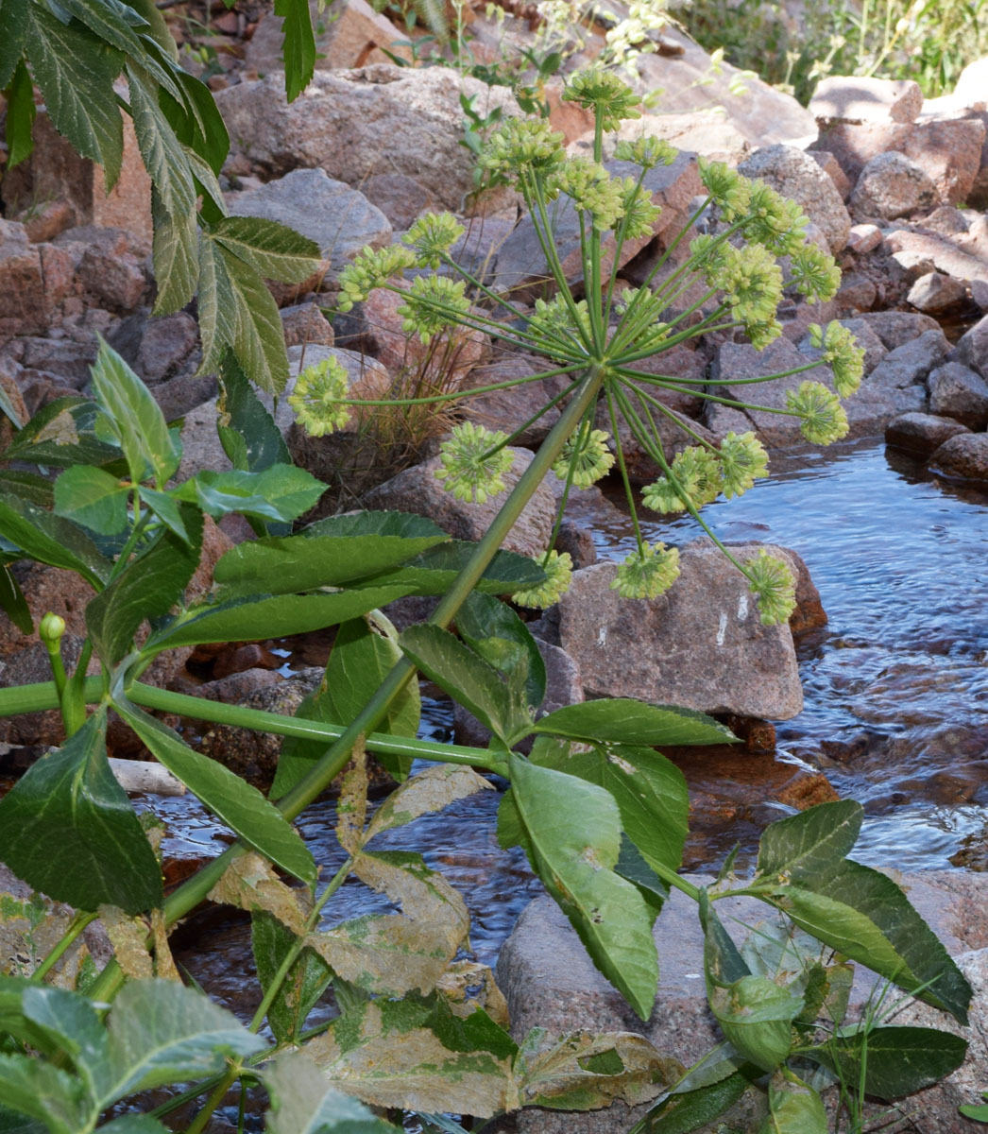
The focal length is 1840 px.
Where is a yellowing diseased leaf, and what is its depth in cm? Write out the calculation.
Location: (413, 1064)
Edge pixels: (311, 1041), (517, 1091)
Apparent size = sqrt((517 - 311)^2 + (1091 - 1041)^2) = 212 px
Physical size: about 6.3 cm
Distance from the camera = focal length * physical size / apparent size = 1840 * 6.3 / 212 = 54.7 cm
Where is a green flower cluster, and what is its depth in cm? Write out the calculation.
Location: (321, 397)
Edge pixels: (316, 436), (327, 358)
Apparent size = sqrt((327 - 316)^2 + (436 - 358)^2) = 79 px
Physical size: about 2.8 cm
Distance from the camera = focal length * physical size / apparent size = 1840 * 2.8 / 79 = 65.2 cm
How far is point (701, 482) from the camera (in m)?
0.675
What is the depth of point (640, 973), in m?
0.467
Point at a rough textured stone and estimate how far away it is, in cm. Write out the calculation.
Location: (364, 125)
Edge pixels: (223, 115), (516, 113)
Apparent size = sqrt((516 - 223)^2 + (115 - 113)^2) = 293 px
Physical size: about 56.6 cm
Distance from the camera = focal length * physical size / apparent size = 1840 * 56.6 / 293 = 355.4 cm
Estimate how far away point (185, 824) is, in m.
1.431
